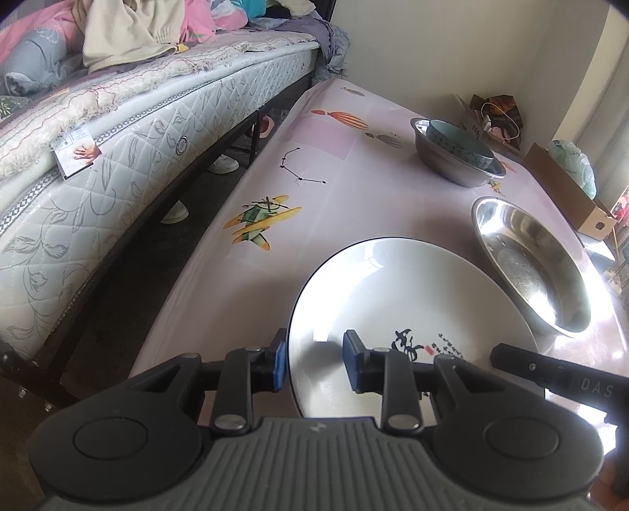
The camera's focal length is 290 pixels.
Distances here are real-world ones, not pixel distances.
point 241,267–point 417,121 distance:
36 cm
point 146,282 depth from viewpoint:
68 cm
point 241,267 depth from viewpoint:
20 cm
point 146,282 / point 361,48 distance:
180 cm
